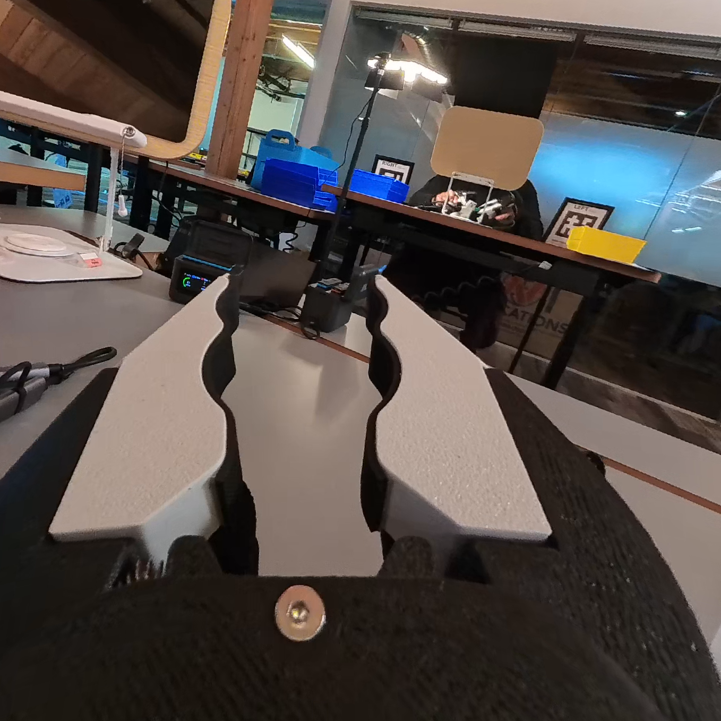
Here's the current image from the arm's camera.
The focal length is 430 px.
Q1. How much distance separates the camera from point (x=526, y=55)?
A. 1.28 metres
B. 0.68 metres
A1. A. 1.28 metres

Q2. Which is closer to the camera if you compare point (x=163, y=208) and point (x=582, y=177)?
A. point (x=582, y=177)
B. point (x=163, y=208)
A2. B. point (x=163, y=208)

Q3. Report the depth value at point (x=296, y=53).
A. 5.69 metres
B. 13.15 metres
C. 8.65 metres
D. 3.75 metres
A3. D. 3.75 metres

